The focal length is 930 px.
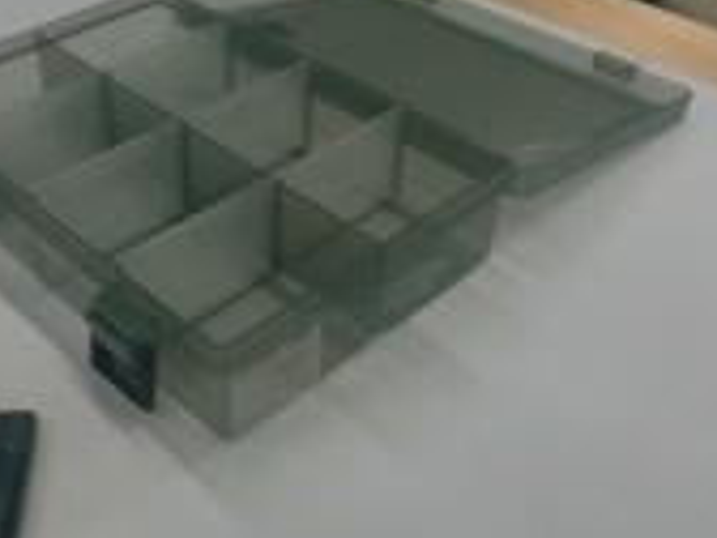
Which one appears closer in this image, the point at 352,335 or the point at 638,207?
the point at 352,335

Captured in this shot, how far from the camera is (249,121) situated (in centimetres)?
34.8

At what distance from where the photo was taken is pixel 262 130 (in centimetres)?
35.6

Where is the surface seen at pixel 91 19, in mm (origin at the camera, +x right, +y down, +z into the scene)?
(-113, -106, 382)

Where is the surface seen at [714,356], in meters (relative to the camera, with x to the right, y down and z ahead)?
(0.113, 0.028, 0.304)

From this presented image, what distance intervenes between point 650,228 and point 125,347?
0.202 m

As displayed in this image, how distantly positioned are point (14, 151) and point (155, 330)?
120 millimetres

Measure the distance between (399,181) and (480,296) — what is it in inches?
2.38

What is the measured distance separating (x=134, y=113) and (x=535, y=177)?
0.513 ft

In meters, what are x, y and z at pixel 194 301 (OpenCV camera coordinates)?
(-0.053, 0.010, 0.296)

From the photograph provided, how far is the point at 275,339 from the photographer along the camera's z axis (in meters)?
0.249

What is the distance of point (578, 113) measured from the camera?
406 mm

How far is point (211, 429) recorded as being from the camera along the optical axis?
267 millimetres

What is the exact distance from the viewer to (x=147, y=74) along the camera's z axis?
1.184 feet

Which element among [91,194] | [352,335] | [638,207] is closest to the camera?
[352,335]

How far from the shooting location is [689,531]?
0.829 feet

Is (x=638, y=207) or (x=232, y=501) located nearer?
(x=232, y=501)

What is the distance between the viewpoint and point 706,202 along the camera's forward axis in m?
0.367

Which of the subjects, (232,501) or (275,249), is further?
(275,249)

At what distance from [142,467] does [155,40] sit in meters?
0.203

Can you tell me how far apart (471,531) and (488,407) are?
4.5 cm

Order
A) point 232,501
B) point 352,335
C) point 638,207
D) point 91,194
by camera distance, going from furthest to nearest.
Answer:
point 638,207 → point 91,194 → point 352,335 → point 232,501

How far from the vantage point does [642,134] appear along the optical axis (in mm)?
398
